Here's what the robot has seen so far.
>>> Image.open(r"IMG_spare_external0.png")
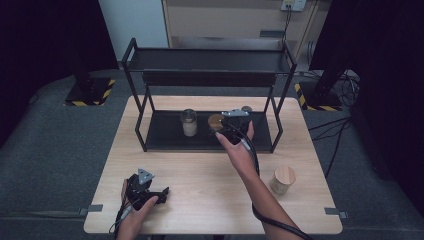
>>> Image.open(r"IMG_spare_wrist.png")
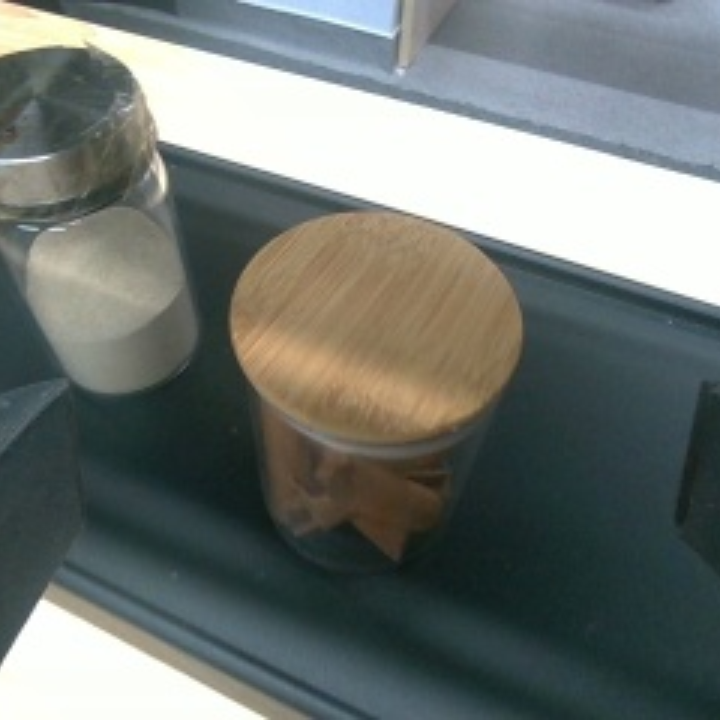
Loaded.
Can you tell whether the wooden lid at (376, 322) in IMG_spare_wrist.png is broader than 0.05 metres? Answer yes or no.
yes
